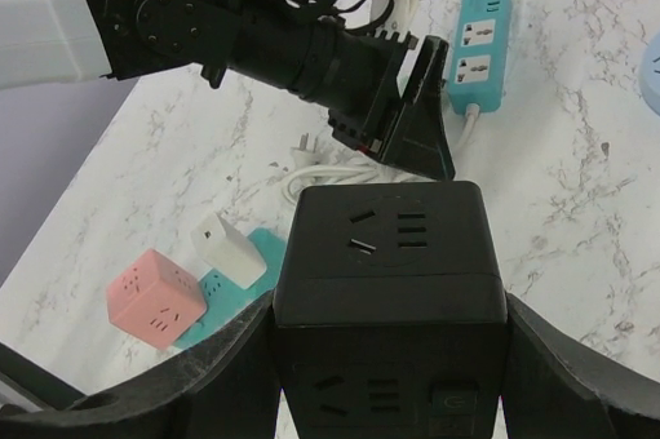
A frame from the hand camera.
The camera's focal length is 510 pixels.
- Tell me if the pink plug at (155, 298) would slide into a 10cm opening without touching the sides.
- Yes
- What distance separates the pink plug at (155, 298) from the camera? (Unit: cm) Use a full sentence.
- The distance between the lens and the pink plug at (155, 298) is 44.2cm.
